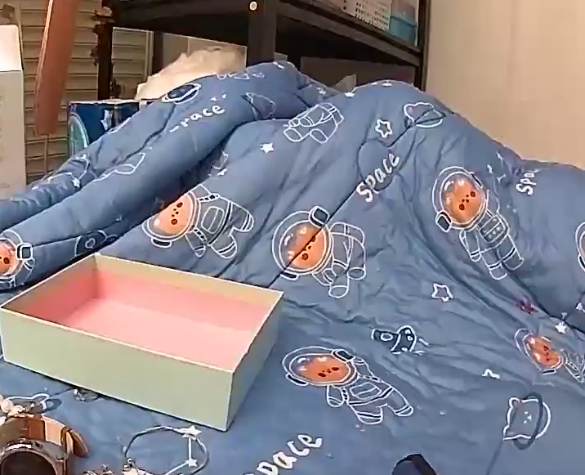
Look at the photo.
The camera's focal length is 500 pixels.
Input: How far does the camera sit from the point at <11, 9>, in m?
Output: The camera is 1.398 meters from the point at <11, 9>.
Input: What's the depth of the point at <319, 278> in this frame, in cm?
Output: 53.7 centimeters or so.
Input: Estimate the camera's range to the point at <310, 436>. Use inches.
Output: The camera is 13.0 inches from the point at <310, 436>.
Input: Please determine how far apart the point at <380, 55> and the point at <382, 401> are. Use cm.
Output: roughly 111.3 centimeters
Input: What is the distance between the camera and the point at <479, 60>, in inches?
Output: 53.5 inches or so.
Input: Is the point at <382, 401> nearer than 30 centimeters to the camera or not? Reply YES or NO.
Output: NO
